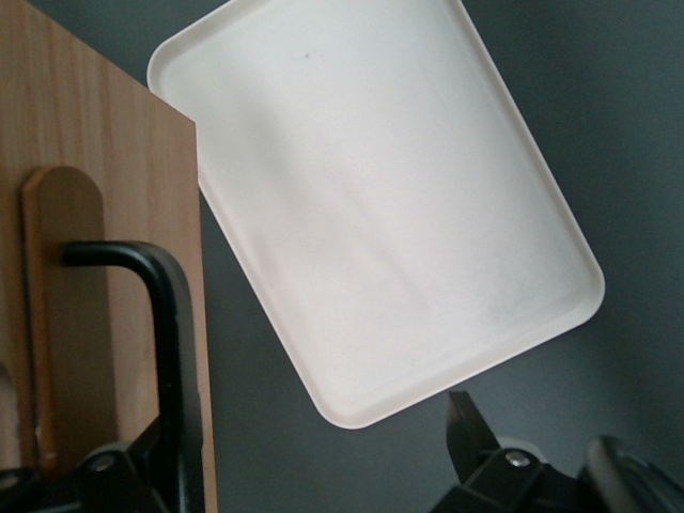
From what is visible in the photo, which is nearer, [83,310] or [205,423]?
[83,310]

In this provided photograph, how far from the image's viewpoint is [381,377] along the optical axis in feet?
1.212

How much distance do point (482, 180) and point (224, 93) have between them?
23.8 cm

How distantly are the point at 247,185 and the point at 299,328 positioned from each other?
0.137 metres

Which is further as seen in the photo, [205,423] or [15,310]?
[205,423]

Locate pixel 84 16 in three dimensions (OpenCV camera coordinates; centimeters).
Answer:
(-23.9, -22.0, 37.2)

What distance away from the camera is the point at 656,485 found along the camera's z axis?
8.5 cm

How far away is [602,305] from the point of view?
34.9cm

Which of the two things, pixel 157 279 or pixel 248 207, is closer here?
pixel 157 279

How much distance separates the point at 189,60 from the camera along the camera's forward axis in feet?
1.196

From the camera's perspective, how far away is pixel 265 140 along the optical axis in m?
0.364

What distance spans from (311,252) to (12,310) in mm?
266

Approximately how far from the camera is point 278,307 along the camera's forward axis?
37.3cm

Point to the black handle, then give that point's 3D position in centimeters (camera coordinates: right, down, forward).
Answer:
[160, 322], at (-5.1, 1.8, 11.2)

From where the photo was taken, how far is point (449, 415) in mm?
132

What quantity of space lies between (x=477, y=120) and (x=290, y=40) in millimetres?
176

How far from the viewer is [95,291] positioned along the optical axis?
13.6 centimetres

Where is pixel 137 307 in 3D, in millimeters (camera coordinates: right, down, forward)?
(-83, 20, 162)
